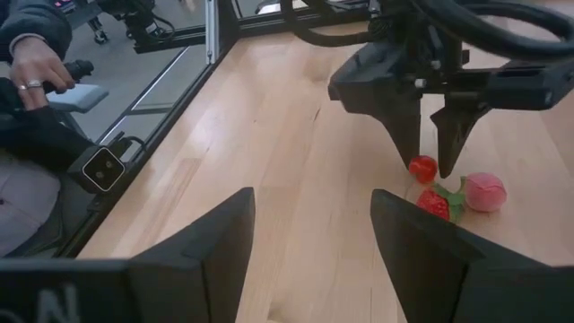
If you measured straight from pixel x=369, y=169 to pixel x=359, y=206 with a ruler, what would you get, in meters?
I'd say 0.050 meters.
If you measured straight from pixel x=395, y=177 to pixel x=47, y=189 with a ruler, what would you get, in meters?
I'd say 0.911 meters.
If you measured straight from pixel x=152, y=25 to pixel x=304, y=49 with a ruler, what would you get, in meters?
I'd say 0.426 meters.
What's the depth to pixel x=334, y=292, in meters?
Pixel x=334, y=292 sits about 0.230 meters away.
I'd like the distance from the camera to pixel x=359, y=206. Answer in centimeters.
Roughly 28.0 centimeters from the viewpoint.
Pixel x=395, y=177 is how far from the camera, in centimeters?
Roughly 29.4 centimeters from the viewpoint.
